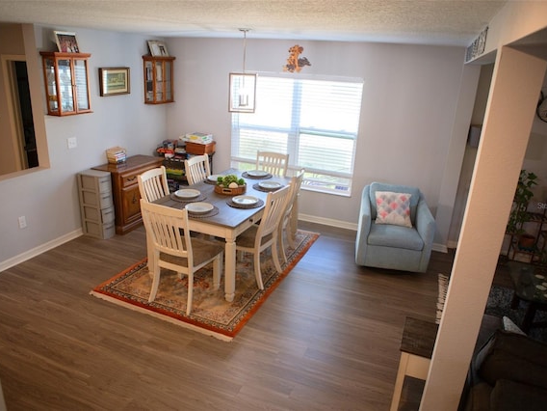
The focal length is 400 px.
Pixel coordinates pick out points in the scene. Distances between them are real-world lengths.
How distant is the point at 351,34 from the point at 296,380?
9.99 feet

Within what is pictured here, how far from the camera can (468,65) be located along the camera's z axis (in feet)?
14.5

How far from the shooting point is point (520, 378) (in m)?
2.01

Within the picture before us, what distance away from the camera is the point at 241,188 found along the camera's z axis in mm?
4305

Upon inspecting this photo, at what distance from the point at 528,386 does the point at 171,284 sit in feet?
10.0

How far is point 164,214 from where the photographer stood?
325cm

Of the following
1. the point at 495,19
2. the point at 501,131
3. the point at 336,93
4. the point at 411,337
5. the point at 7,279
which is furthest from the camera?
the point at 336,93

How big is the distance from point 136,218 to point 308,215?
2.45 meters

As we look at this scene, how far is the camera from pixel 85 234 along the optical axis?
16.4 feet

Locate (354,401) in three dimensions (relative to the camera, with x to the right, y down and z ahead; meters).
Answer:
(0.56, 1.35, 2.74)

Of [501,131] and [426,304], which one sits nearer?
[501,131]

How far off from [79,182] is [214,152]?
2.10m

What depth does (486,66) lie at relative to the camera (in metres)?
4.67

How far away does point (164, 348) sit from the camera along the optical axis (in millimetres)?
3130

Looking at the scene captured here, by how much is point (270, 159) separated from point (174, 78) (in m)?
2.12

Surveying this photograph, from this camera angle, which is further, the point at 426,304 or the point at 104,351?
the point at 426,304

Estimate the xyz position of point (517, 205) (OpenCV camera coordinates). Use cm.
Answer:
(282, -1, 467)

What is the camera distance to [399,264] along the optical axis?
14.3ft

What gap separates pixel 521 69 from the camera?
1575 millimetres

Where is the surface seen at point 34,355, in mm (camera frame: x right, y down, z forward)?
(-1813, 1135, 2964)

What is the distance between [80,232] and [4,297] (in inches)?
57.7

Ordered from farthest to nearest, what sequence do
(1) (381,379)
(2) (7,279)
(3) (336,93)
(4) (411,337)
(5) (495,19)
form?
(3) (336,93), (2) (7,279), (1) (381,379), (4) (411,337), (5) (495,19)
